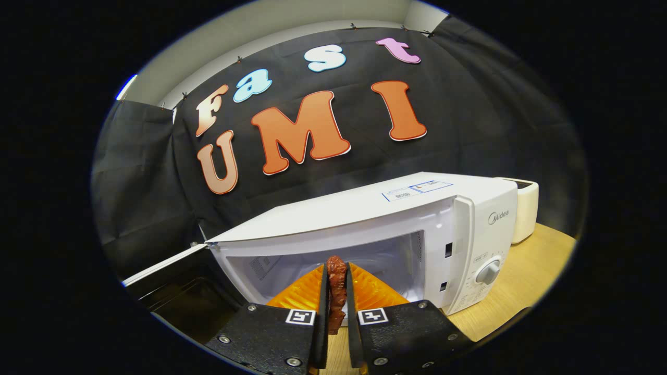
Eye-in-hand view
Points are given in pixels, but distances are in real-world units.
the spot at column 328, row 154 ↔ the spot at column 464, row 253 distance: 53.6 cm.
the white microwave at column 365, row 219 depth estimate: 14.2 cm.
the spot at column 437, row 279 depth (from camera): 14.6 cm.
